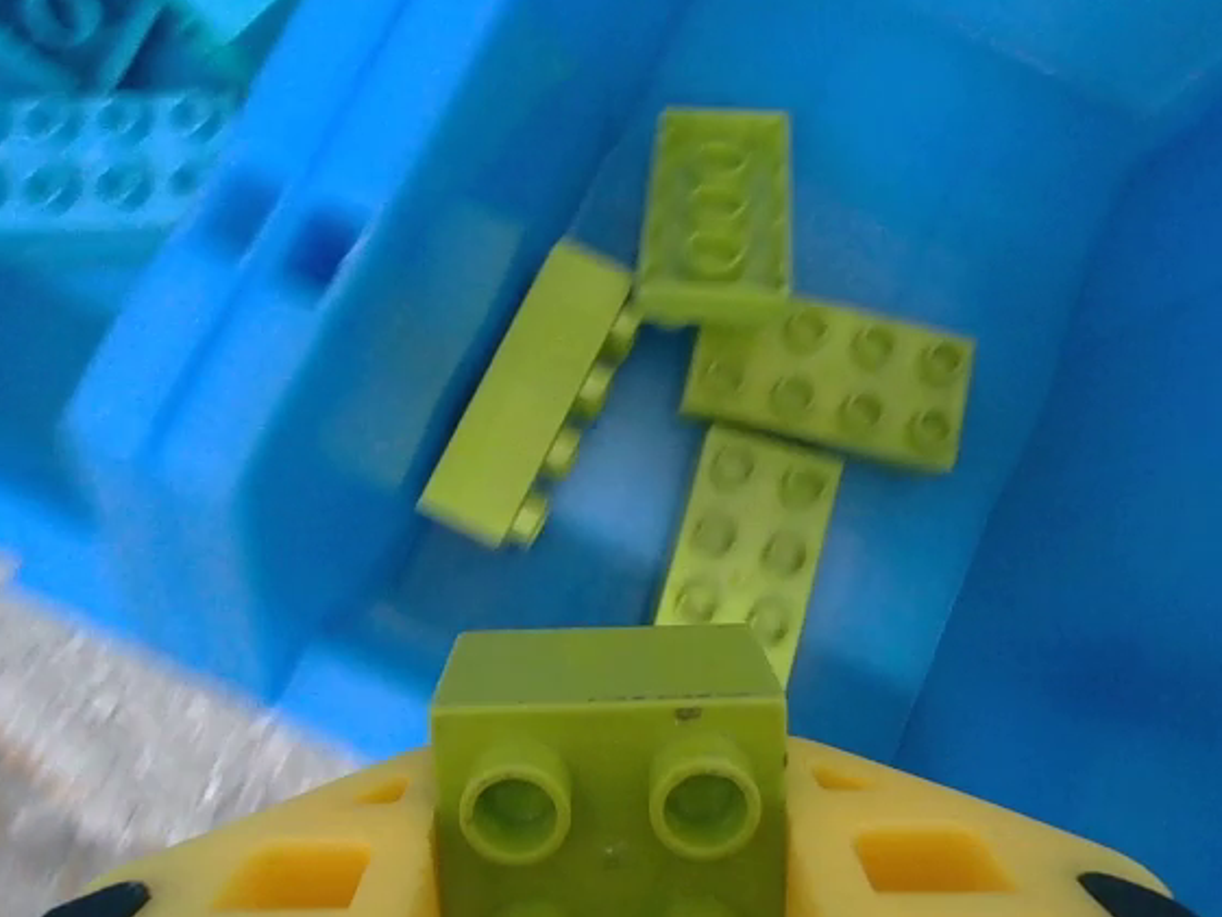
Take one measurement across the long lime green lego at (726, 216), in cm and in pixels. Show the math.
Actual span ≈ 3.1 cm
Edges: (648, 216), (789, 216)
Span in the image = 789 − 648 = 141 px
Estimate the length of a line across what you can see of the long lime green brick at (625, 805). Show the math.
Actual span ≈ 3.1 cm
Edges: (436, 805), (785, 805)
Span in the image = 785 − 436 = 349 px
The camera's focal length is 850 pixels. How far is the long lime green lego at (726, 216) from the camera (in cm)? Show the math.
Distance from the camera = focal length × actual span ÷ span in the image = 850 × 3.1 ÷ 141 = 18.7 cm
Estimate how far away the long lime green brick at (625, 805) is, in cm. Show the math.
Distance from the camera = focal length × actual span ÷ span in the image = 850 × 3.1 ÷ 349 = 7.6 cm
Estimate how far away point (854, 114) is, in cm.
22.4
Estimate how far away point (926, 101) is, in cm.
22.5
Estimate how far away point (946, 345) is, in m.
0.19
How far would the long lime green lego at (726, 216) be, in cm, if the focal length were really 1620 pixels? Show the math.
Distance from the camera = focal length × actual span ÷ span in the image = 1620 × 3.1 ÷ 141 = 35.6 cm
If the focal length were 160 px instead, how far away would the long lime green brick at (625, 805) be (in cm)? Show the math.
Distance from the camera = focal length × actual span ÷ span in the image = 160 × 3.1 ÷ 349 = 1.4 cm
